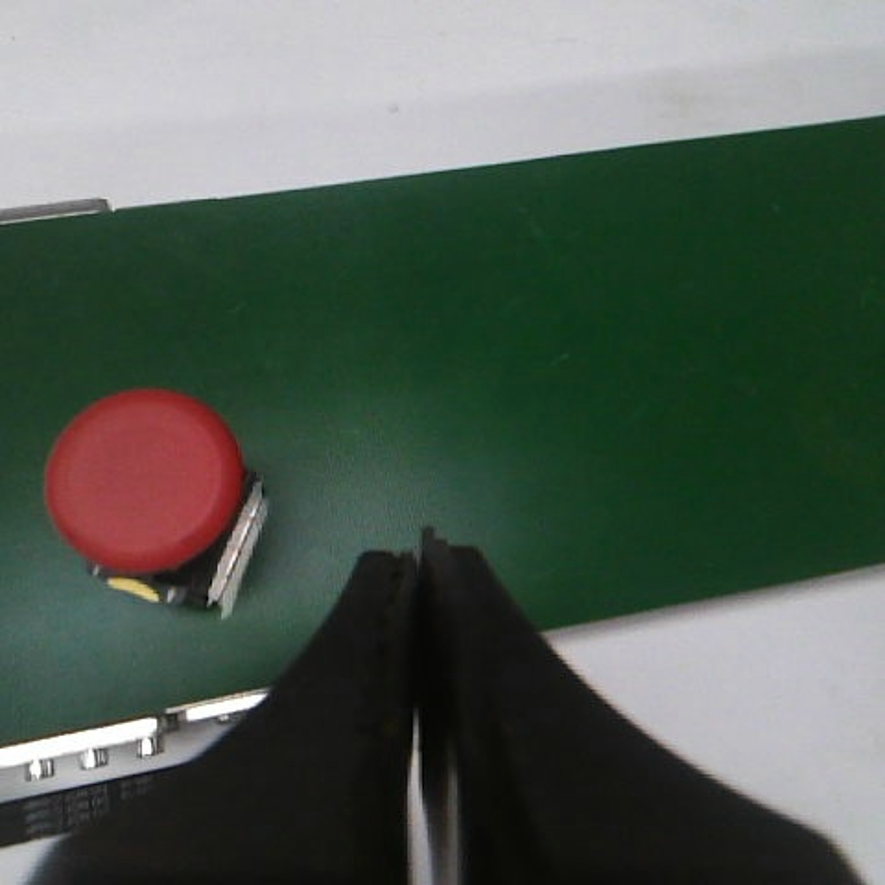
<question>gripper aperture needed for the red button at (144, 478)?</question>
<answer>4.2 centimeters</answer>
